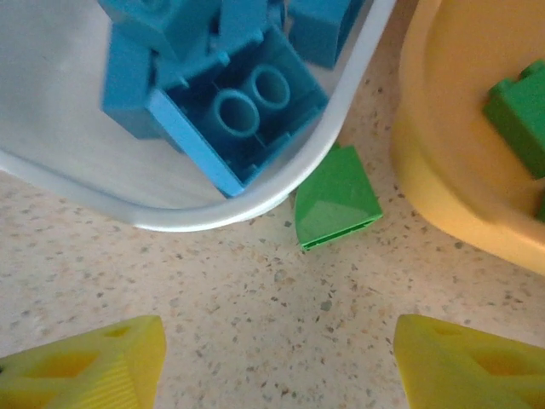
At what distance from the camera does the spot at pixel 329,17 appear in cm? Format: JSON
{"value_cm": 13}

Ranking the orange tray @ 443,145 and the spot at pixel 162,385 by distance from the camera, which comes out farther? Format: JSON
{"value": "spot at pixel 162,385"}

Guess how far the blue bricks @ 231,112 is from the lens. Use cm. Format: JSON
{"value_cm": 10}

distance camera the spot at pixel 125,99
Use cm. Format: JSON
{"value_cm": 13}

Please tell me the depth of the spot at pixel 176,195 as seen from the camera. Use cm. Format: JSON
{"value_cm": 16}

Tell me how far into the scene the spot at pixel 346,335 sits, measured from the camera. Use cm. Format: JSON
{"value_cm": 14}

Say how far the orange tray @ 443,145 is from the blue bricks @ 231,112. Use cm. Format: JSON
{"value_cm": 6}

